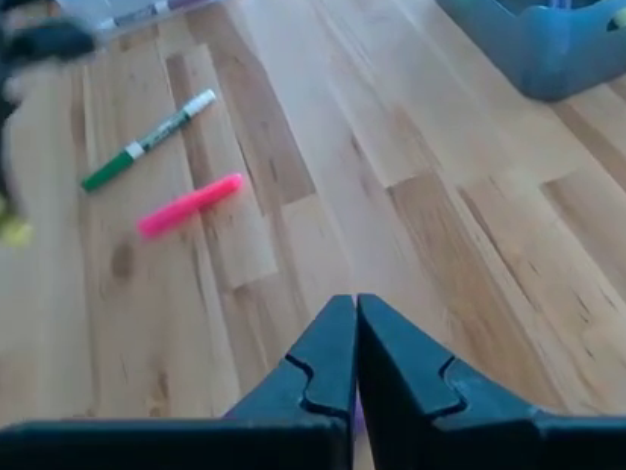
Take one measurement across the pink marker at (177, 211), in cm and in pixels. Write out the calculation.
True size ≈ 8.6 cm
Opposite edges: (140, 232), (240, 176)
Size in the image = √((240 − 140)² + (232 − 176)²) = 115 px
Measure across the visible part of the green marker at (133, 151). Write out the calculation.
True size ≈ 13.6 cm
Opposite edges: (84, 189), (212, 92)
Size in the image = √((212 − 84)² + (189 − 92)²) = 161 px
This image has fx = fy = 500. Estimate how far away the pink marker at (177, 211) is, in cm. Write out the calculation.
Depth = focal length × true size / size in the image = 500 × 8.6 / 115 = 37.4 cm
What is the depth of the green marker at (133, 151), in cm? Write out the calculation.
Depth = focal length × true size / size in the image = 500 × 13.6 / 161 = 42.2 cm
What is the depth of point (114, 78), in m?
0.488
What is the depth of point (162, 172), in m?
0.403
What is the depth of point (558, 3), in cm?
37.9
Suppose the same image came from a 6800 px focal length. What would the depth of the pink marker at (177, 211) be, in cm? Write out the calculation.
Depth = focal length × true size / size in the image = 6800 × 8.6 / 115 = 508.5 cm
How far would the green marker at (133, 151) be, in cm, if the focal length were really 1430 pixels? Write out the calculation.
Depth = focal length × true size / size in the image = 1430 × 13.6 / 161 = 120.8 cm
